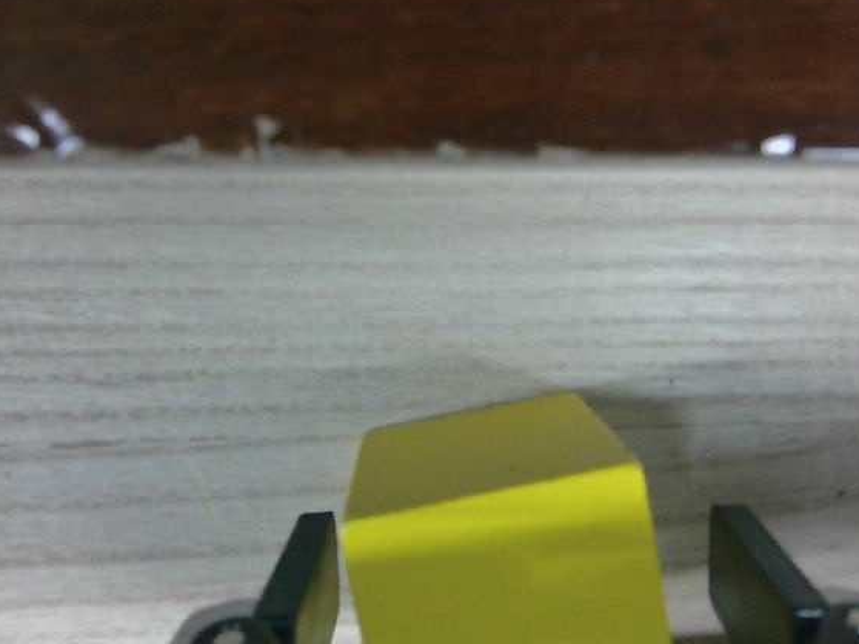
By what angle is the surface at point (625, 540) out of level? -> 2°
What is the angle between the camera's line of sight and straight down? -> 8°
